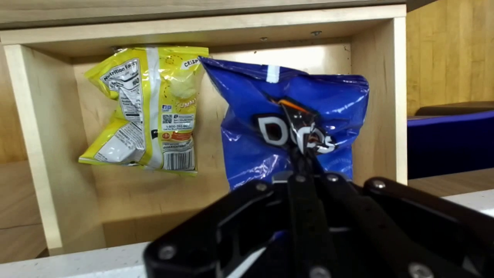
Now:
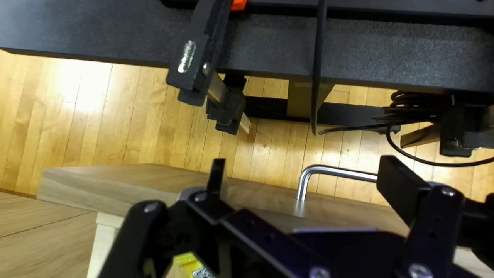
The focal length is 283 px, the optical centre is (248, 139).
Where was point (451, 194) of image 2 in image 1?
on the gripper
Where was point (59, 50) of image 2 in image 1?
out of view
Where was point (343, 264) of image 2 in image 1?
on the gripper
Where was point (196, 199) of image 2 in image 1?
on the gripper
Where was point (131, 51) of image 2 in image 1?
out of view
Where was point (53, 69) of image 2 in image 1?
out of view
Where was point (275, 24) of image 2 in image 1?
out of view
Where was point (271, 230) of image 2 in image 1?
on the gripper
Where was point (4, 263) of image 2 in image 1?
out of view
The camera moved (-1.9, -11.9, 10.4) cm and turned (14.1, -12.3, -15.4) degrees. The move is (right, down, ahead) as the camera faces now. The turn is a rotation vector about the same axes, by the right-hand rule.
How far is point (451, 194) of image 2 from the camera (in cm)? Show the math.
Match in image 1: it moves with the camera, so can't triangulate
Estimated depth ≈ 11.4 cm
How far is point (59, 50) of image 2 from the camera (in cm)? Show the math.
Match in image 1: out of view, so can't triangulate
Estimated depth ≈ 23.8 cm
